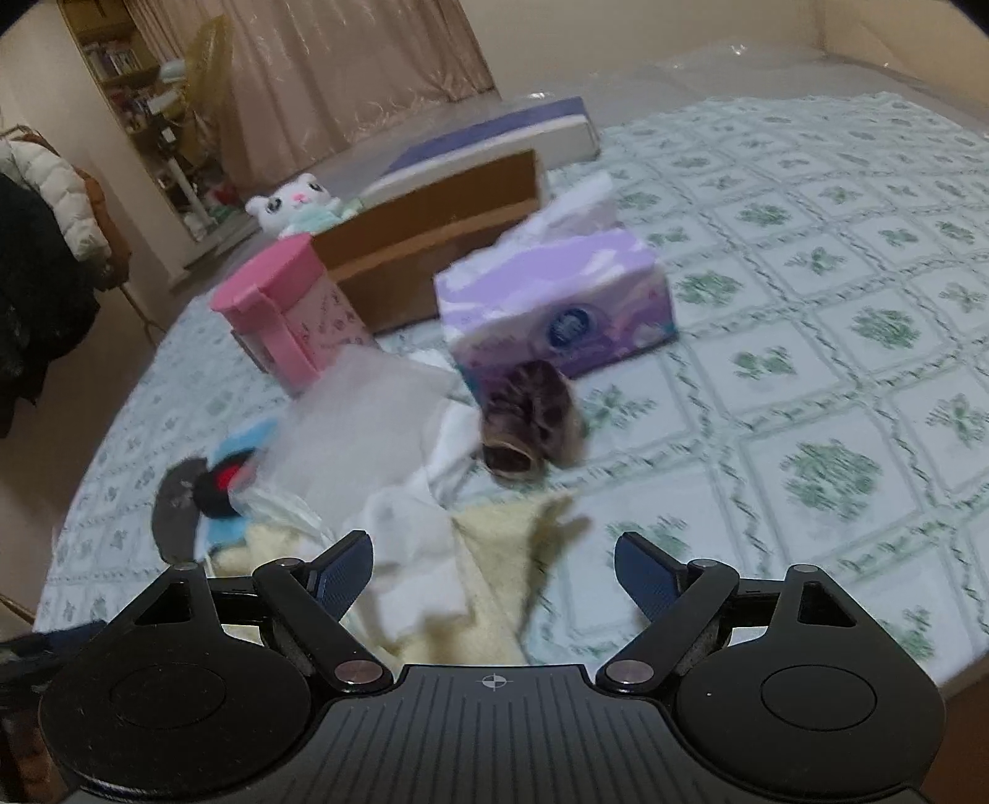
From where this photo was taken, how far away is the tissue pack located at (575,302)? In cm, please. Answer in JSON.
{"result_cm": 25.0}

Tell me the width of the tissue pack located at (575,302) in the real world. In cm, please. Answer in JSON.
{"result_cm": 8.4}

